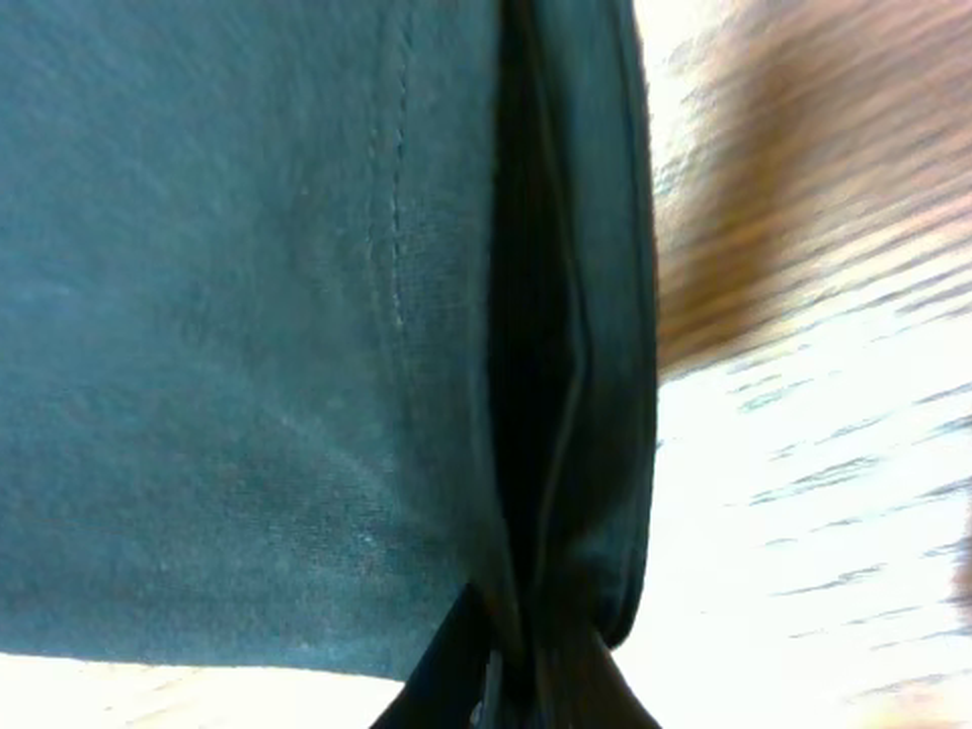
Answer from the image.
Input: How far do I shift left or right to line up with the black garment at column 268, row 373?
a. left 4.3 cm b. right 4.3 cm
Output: a.
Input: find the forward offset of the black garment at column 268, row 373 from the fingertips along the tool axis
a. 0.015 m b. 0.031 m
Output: b.
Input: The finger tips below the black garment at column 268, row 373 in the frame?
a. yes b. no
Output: a.
